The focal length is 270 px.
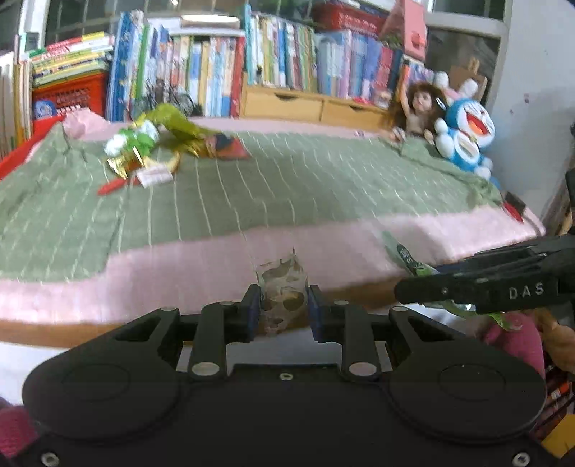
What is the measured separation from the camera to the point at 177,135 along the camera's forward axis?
375 mm

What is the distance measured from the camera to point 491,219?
1.370 feet

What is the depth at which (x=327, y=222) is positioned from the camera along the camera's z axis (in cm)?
30.4

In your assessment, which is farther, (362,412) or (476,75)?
(476,75)

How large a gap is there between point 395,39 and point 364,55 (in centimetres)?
18.3

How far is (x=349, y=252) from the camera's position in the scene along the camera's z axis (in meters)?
0.269

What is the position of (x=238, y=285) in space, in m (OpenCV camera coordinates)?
(-0.038, 0.047, 0.209)

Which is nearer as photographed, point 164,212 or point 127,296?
point 127,296

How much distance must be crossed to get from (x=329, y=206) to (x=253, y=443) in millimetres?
312

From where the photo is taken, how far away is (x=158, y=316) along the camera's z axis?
80 mm

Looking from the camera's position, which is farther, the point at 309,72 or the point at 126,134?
the point at 309,72

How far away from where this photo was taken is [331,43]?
2.119 ft

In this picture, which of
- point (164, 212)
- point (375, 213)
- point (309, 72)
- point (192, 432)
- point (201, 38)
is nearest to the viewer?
point (192, 432)

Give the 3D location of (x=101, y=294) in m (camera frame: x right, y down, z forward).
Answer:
(-0.143, 0.052, 0.168)

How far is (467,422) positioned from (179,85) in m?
0.761

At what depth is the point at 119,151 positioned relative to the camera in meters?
0.342

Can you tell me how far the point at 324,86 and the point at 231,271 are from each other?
2.329ft

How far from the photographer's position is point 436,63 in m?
0.818

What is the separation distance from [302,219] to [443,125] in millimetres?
562

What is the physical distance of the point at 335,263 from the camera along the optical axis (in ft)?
0.826

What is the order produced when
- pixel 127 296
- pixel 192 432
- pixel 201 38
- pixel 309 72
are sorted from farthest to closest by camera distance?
1. pixel 309 72
2. pixel 201 38
3. pixel 127 296
4. pixel 192 432

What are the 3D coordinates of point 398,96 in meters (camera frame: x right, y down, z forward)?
(0.370, -0.426, 0.750)

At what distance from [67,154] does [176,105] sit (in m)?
0.375
